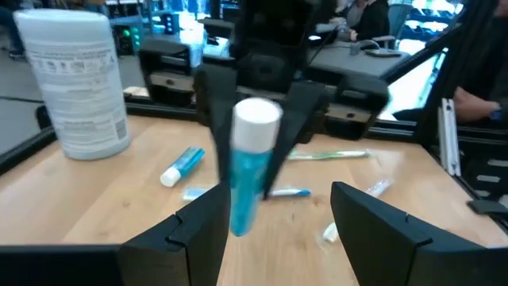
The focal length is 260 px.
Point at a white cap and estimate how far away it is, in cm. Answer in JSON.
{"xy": [256, 111], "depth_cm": 12.8}
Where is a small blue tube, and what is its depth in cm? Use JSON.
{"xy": [186, 163], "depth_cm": 39.8}
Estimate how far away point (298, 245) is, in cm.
30.5
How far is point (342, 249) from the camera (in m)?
0.30
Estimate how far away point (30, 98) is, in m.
2.54
